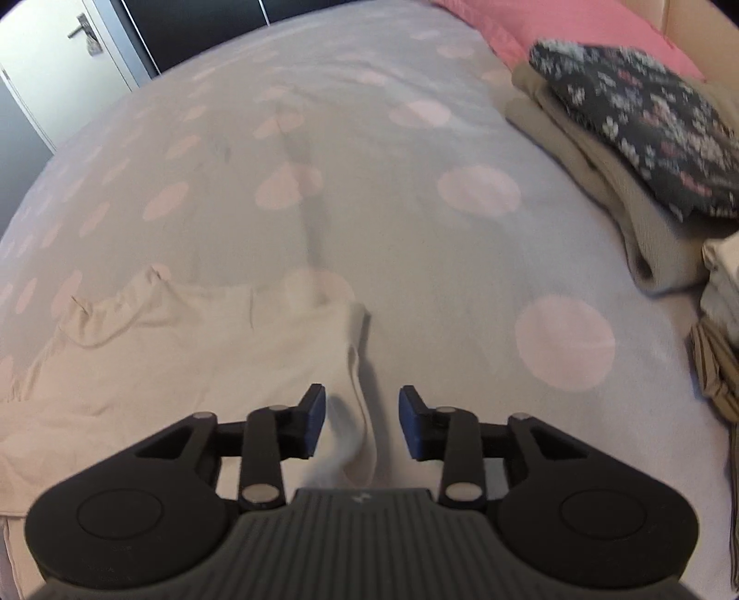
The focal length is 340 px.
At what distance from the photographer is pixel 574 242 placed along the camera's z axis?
23.9cm

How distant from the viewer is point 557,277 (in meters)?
0.227

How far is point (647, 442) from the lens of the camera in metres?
0.154

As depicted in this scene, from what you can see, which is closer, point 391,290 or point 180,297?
point 391,290

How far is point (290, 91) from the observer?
47.9 centimetres

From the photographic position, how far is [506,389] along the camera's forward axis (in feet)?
0.638

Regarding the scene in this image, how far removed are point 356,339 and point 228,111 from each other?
1.640ft

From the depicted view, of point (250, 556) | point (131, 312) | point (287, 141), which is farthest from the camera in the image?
point (287, 141)

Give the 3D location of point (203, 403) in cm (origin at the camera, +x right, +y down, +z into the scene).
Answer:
(-11.8, 6.7, 22.3)

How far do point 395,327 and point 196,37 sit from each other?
2377mm

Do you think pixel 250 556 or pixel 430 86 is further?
pixel 430 86

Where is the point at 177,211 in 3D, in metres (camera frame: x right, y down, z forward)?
(-0.225, -0.117, 0.355)

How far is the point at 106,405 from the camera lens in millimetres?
234

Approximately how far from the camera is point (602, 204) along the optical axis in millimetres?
254

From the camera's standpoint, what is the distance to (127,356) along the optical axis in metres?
0.258

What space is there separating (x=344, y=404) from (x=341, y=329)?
64 mm

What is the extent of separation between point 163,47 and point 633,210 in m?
2.511

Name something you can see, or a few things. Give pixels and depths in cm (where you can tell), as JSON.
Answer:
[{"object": "door", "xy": [60, 46]}, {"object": "bedspread", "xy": [416, 254], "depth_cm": 25.8}]
